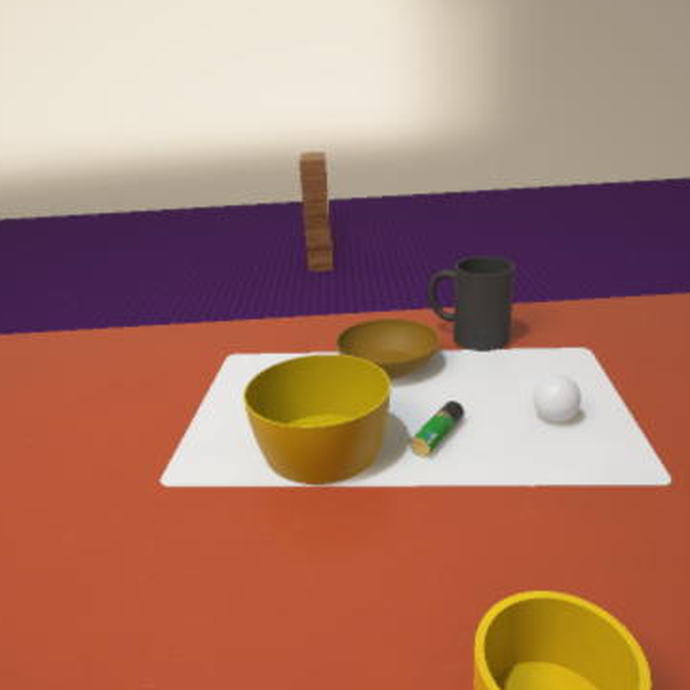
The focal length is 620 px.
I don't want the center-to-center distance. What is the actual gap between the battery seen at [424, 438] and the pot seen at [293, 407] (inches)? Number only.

0.9

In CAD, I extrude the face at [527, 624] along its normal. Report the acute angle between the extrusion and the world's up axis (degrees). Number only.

89

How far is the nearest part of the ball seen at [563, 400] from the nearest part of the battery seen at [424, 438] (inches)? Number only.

2.6

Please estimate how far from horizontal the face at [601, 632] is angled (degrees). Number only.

88

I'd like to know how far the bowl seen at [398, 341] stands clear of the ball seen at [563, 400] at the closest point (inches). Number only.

4.6

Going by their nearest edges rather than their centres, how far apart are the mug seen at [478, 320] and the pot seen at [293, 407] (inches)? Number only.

7.4

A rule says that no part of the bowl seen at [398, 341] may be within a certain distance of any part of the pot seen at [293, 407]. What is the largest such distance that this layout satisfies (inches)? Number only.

2.1

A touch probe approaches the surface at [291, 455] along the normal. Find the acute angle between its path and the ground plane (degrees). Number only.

10

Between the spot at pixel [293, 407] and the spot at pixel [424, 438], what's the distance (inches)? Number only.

5.4

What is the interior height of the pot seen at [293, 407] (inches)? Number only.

2.4

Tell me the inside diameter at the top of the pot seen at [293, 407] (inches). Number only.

4.9

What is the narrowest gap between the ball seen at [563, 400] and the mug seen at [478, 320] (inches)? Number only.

5.1

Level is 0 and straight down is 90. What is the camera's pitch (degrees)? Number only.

25

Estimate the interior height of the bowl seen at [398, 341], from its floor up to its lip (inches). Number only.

1.2

